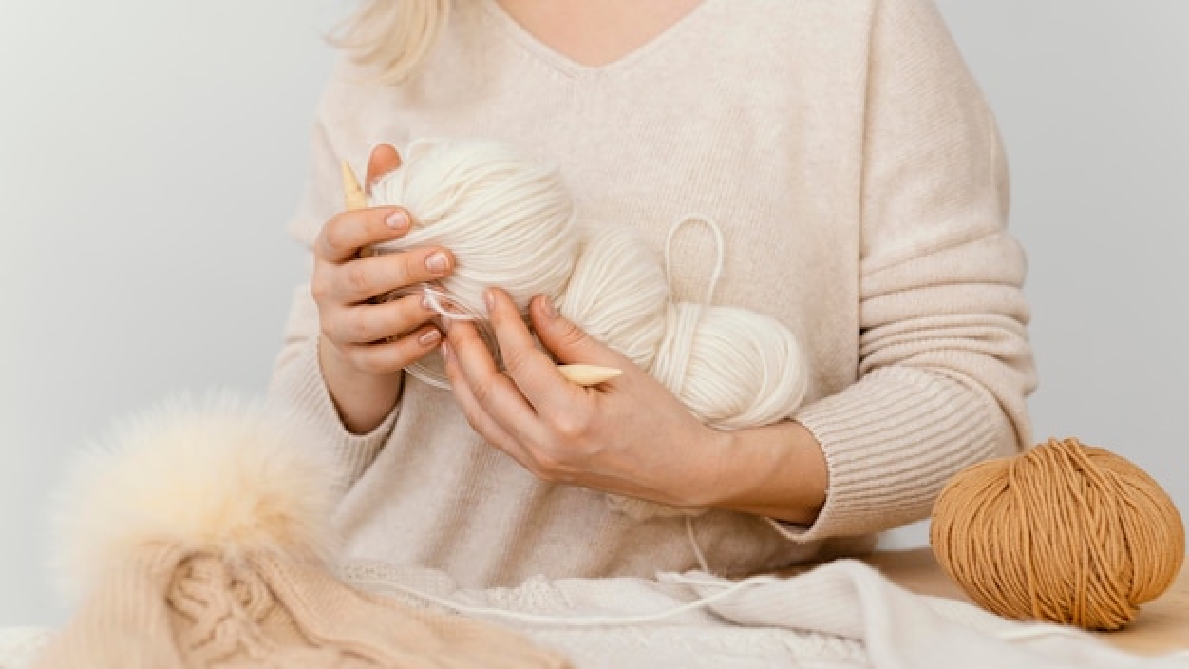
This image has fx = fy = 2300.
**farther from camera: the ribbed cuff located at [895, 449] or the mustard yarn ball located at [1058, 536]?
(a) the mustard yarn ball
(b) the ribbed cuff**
b

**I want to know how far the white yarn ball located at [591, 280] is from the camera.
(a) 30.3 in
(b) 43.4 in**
b

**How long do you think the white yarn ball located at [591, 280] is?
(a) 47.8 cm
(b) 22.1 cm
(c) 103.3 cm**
b

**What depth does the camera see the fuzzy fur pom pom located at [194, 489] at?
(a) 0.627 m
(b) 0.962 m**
b

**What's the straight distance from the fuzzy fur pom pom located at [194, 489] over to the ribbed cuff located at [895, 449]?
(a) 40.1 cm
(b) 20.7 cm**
a

